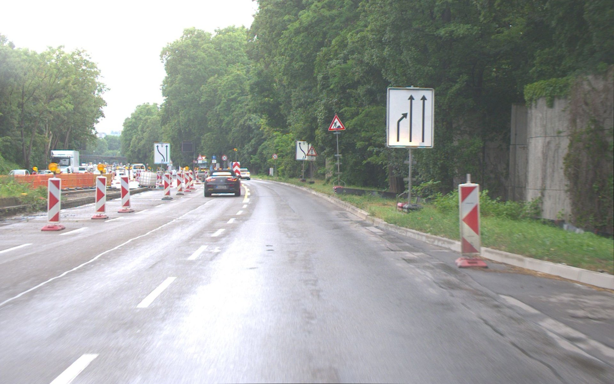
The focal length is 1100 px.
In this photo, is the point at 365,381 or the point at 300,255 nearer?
the point at 365,381

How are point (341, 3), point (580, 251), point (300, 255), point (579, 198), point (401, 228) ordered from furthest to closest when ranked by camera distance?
point (341, 3) > point (579, 198) > point (401, 228) > point (300, 255) > point (580, 251)

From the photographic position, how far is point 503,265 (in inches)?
671

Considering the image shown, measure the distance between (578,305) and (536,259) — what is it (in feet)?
13.5

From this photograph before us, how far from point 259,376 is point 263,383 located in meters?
0.26

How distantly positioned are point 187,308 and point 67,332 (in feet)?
6.19

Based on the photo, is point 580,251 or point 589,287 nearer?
point 589,287

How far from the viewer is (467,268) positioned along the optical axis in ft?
54.0

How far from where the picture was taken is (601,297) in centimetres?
1278

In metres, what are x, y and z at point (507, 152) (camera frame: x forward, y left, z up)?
(44.06, -8.15, 1.43)

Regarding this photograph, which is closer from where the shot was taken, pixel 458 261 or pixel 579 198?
pixel 458 261

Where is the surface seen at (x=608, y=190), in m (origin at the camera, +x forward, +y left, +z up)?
(26.44, -7.32, -0.05)

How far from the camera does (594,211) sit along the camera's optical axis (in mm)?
26978

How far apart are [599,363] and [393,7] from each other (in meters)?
29.8

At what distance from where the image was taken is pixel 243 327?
1062 centimetres

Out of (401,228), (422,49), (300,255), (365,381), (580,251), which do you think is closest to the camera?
(365,381)

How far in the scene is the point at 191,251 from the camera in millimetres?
19424

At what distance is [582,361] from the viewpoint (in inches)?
348

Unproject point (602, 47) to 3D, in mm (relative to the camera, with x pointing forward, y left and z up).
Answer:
(31208, -8468, 3967)

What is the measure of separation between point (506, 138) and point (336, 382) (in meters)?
35.4

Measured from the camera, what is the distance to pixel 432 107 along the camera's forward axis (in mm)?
29622

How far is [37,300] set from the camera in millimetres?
12489

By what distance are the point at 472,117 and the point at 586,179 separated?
17332mm
